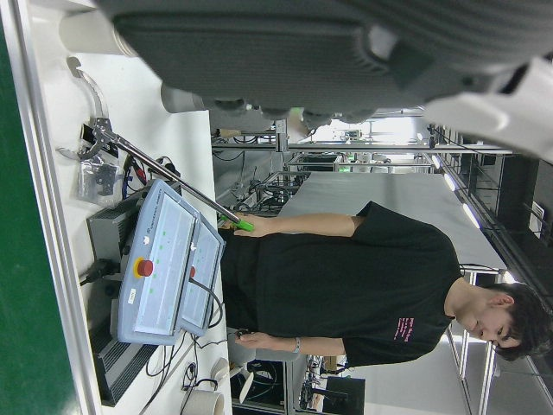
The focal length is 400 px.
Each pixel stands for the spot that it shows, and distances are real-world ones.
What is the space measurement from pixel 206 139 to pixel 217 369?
2.432 feet

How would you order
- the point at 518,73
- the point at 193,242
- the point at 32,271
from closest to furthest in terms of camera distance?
the point at 518,73
the point at 32,271
the point at 193,242

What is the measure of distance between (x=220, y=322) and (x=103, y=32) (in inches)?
35.61

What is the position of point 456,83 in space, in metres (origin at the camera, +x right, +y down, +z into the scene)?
(0.038, -0.026, 0.085)

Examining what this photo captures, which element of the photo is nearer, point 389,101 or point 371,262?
point 389,101

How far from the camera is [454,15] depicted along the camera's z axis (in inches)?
2.62

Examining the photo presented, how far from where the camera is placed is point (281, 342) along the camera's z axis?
1.26 metres

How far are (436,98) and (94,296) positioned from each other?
28.93 inches

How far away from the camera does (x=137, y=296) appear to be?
27.42 inches

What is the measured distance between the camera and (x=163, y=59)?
0.302 feet

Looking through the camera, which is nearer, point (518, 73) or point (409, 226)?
point (518, 73)

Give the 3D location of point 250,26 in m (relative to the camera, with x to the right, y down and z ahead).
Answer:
(-0.005, -0.035, 0.078)

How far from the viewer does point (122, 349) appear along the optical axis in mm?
727

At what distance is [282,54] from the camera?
0.278 ft

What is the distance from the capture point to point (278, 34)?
0.259 feet

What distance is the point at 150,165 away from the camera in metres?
0.79

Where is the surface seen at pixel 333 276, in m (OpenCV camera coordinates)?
(0.163, 0.208, 1.179)

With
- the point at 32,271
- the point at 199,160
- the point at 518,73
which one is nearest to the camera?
the point at 518,73

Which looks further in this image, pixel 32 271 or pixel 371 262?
pixel 371 262

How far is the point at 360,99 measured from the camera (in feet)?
0.33

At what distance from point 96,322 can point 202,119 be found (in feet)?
2.08

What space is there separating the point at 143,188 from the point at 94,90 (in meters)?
0.22

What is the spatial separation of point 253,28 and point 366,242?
116.5 cm
